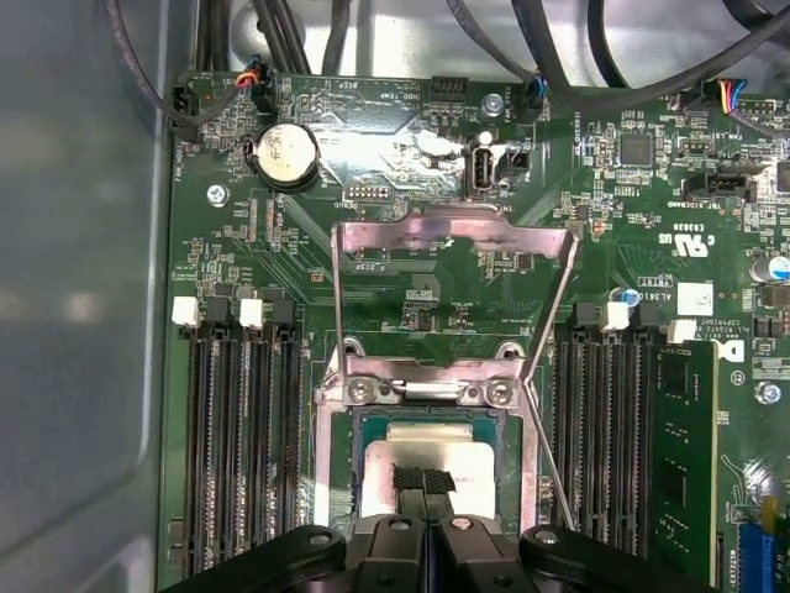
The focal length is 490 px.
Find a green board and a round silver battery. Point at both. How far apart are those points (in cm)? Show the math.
Green board: at (409, 148), depth ≈ 17.2 cm
Round silver battery: at (283, 153), depth ≈ 16.4 cm
Difference in the image plane ≈ 4.3 cm
Depth difference = 17.2 - 16.4 = 0.8 cm
Distance = sqrt(difference in the image plane^2 + depth difference^2) = sqrt(4.3^2 + 0.8^2) = 4.4 cm
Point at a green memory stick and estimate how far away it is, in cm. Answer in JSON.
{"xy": [685, 457], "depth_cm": 14.9}
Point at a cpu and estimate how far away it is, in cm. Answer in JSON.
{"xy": [426, 452], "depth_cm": 16.1}
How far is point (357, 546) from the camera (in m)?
0.106
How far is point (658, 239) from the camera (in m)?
0.174
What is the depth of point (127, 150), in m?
0.144
